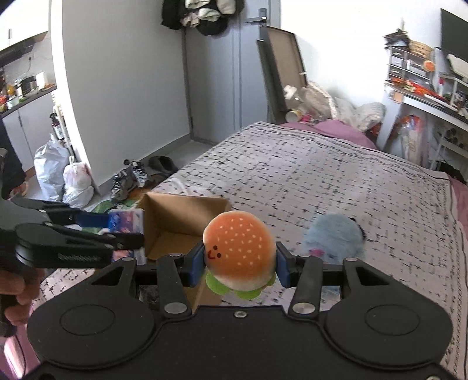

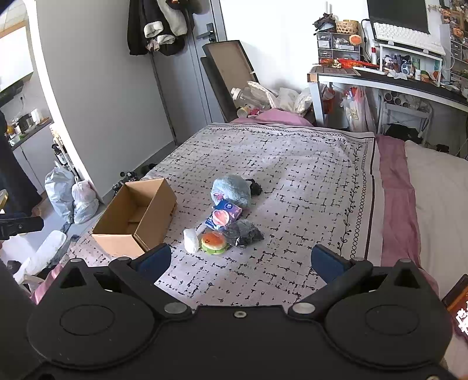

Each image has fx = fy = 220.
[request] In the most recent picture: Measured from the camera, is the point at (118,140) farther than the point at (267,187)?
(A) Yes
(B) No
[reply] (A)
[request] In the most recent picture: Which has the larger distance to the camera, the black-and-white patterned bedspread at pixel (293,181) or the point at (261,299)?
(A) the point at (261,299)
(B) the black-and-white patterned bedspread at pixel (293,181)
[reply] (B)
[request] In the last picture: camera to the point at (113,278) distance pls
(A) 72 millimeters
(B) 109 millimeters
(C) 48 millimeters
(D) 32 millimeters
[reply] (A)
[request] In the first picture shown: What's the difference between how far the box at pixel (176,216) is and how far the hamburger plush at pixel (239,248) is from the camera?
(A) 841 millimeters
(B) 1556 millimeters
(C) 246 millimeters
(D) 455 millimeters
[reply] (C)
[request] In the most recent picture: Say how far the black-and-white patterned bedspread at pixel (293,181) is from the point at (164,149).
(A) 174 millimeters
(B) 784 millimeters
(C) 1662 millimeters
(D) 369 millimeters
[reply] (C)
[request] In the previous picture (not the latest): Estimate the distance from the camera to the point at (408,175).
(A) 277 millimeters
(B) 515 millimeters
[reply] (B)
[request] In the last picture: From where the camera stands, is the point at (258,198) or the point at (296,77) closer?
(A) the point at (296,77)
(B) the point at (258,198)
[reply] (B)
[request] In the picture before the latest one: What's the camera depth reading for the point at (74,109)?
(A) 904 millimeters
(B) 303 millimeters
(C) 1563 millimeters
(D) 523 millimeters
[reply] (A)
